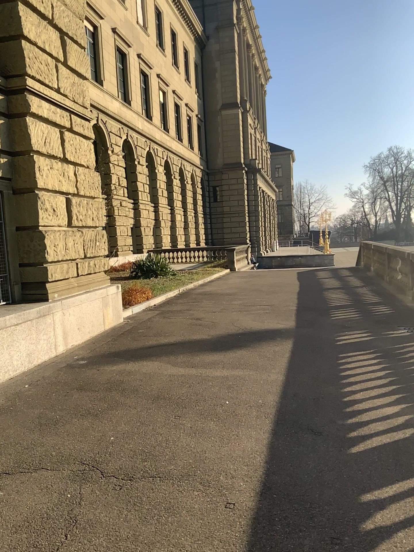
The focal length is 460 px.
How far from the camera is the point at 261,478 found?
3008mm

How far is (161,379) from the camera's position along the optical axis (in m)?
4.97

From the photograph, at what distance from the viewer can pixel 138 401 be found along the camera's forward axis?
4.34 metres

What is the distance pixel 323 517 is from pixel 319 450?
32.7 inches

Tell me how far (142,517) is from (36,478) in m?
0.87

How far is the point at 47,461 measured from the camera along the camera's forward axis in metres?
3.28

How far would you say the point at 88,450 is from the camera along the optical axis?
340 centimetres

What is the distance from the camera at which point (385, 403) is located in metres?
4.25

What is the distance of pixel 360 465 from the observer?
3.18m

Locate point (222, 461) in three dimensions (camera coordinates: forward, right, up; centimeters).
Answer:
(324, 11, -136)

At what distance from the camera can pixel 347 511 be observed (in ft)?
8.69

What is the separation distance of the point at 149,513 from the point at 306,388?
251 centimetres

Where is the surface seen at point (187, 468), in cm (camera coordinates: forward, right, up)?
(316, -13, -137)

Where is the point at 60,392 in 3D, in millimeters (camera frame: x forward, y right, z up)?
(4758, -1515, -1274)

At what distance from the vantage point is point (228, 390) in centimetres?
466
